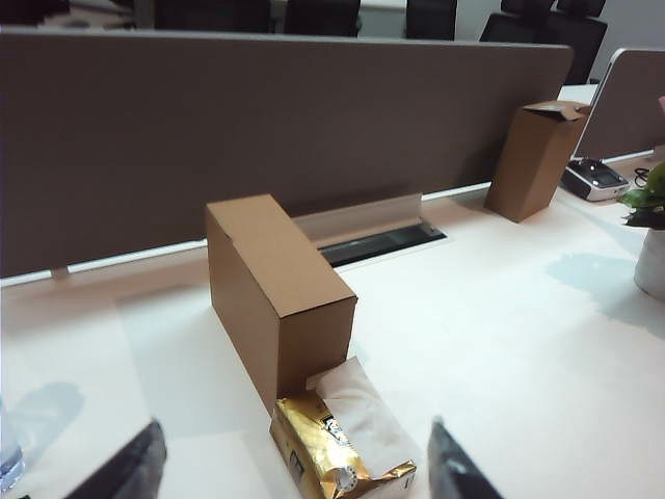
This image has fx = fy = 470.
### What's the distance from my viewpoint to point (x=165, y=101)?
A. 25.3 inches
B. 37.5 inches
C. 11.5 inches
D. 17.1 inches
A.

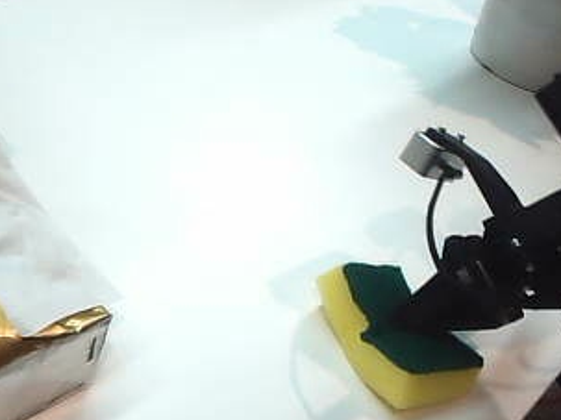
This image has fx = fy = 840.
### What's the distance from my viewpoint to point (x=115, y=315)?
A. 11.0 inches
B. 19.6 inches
B.

